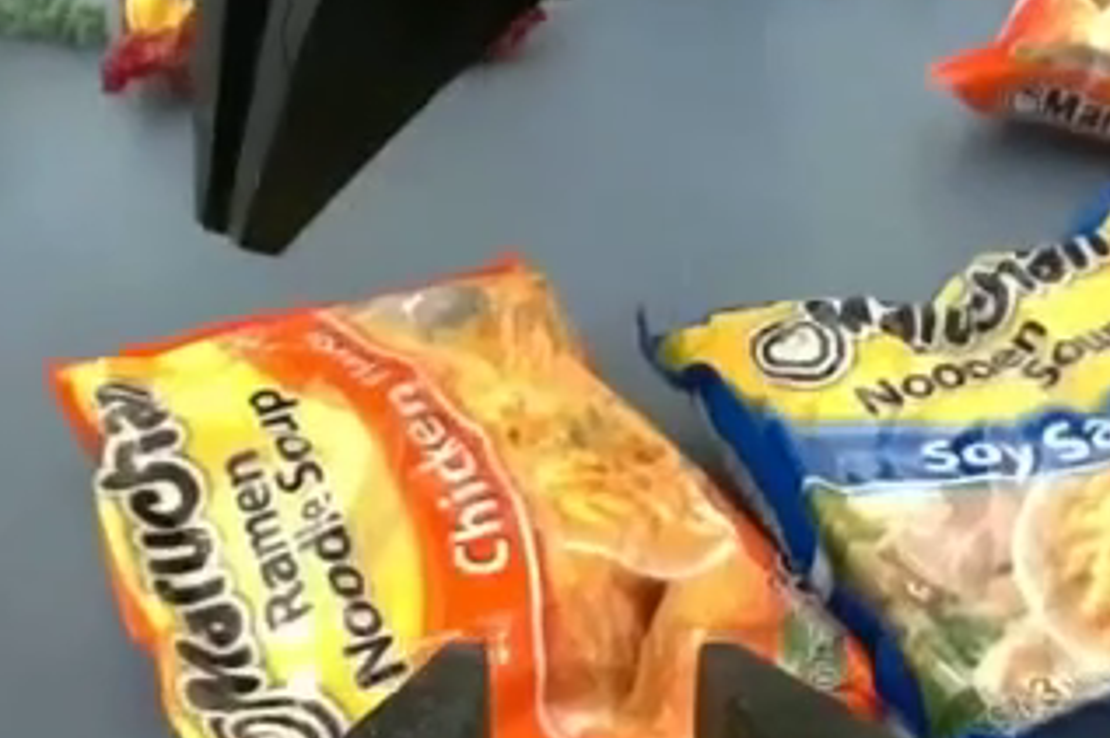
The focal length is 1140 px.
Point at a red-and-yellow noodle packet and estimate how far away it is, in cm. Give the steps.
Position in the image: (386, 487)
Edge pixels: (164, 689), (725, 502)
Span in pixels = √((725 - 164)² + (689 - 502)²) = 591 px
Real span ≈ 9.8 cm
Depth = focal length · real span / span in pixels = 1140 · 9.8 / 591 = 18.9 cm
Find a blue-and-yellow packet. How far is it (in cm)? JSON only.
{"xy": [1087, 484], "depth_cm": 19.7}
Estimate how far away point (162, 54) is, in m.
0.358
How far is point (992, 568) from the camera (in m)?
0.184
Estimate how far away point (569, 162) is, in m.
0.337
